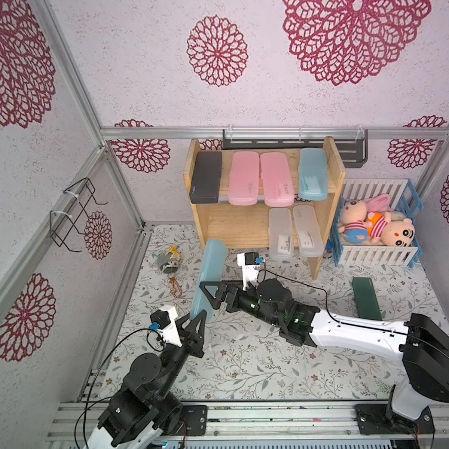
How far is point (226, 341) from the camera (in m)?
0.901
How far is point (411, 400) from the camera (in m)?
0.575
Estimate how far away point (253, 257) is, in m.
0.660
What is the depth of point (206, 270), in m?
0.699
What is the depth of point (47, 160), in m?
0.736
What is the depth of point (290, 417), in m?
0.773
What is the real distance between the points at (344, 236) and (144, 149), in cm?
81.1
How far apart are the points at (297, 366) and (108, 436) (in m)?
0.519
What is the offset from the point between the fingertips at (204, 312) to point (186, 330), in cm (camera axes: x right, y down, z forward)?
-2.5, 2.6, -7.0
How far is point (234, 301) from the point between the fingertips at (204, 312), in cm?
10.9
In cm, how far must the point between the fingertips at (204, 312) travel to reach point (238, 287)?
13.5
